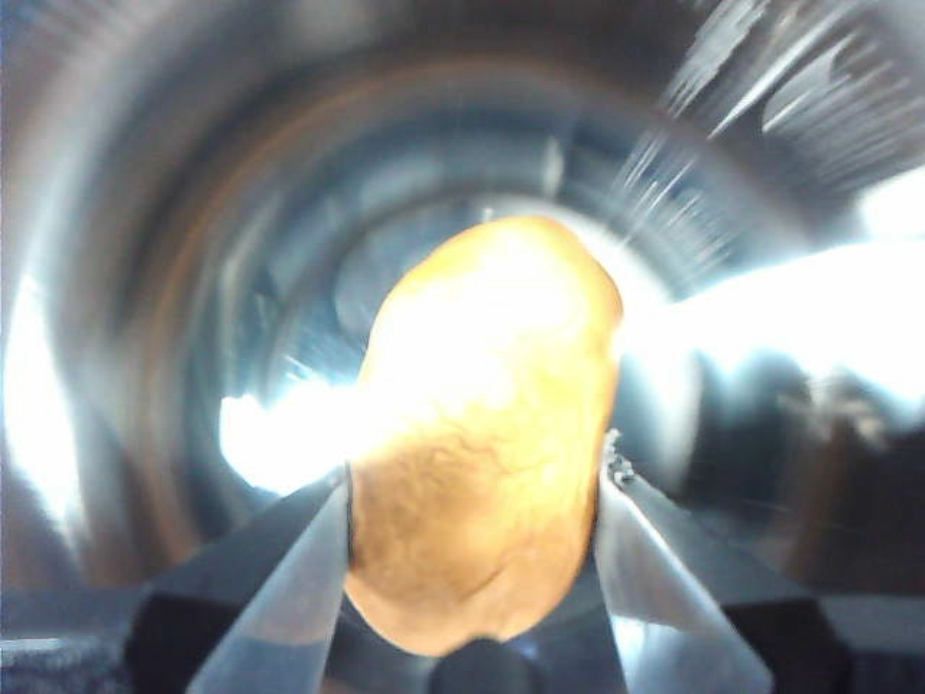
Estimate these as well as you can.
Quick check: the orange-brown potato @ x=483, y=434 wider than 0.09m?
no
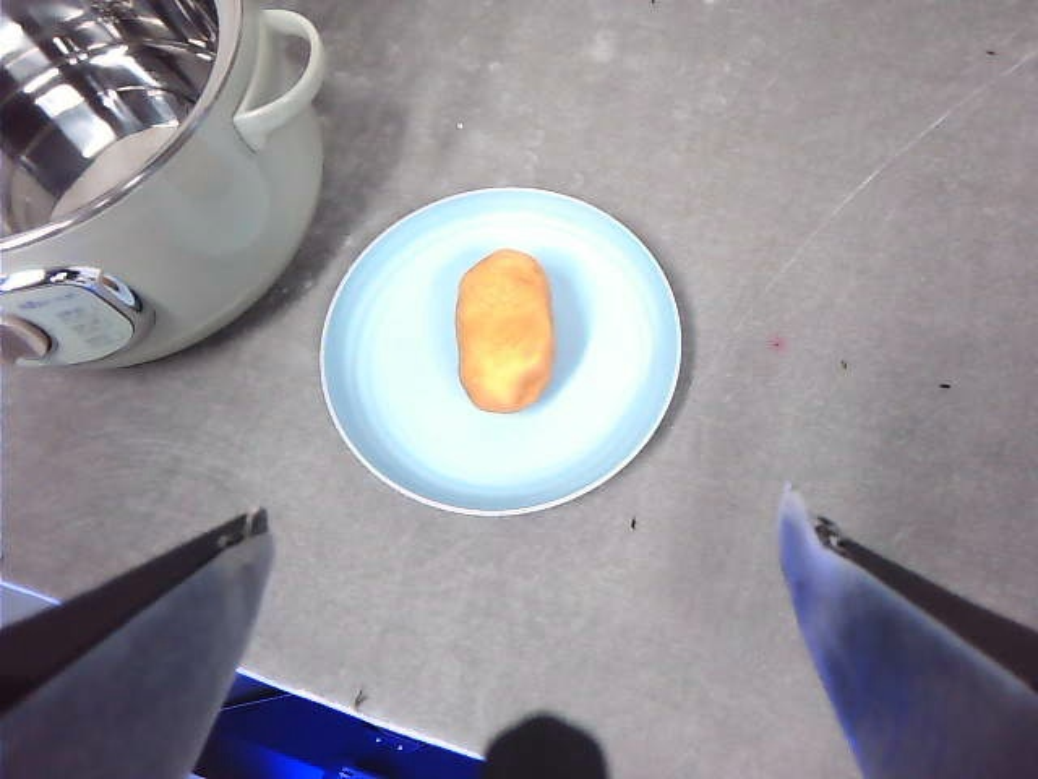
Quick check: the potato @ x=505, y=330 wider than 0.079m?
no
